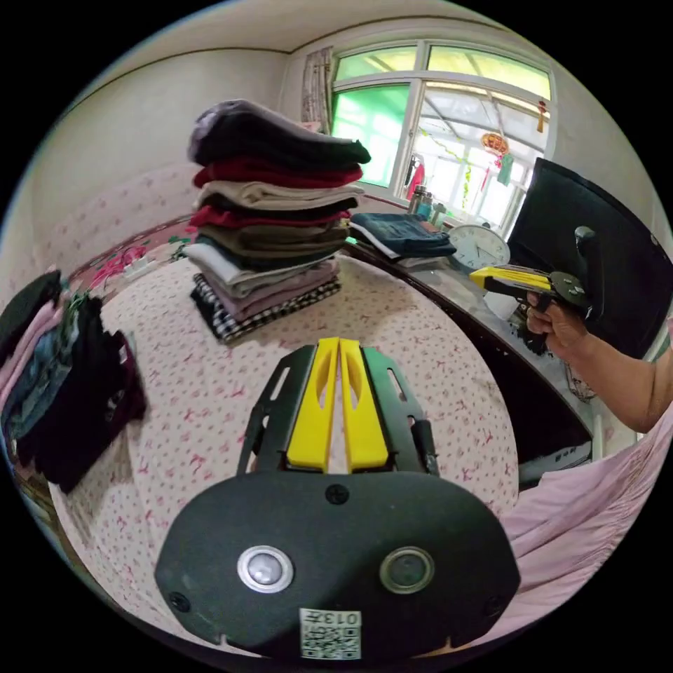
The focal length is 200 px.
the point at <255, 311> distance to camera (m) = 0.26
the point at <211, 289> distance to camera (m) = 0.27
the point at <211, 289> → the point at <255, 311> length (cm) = 10
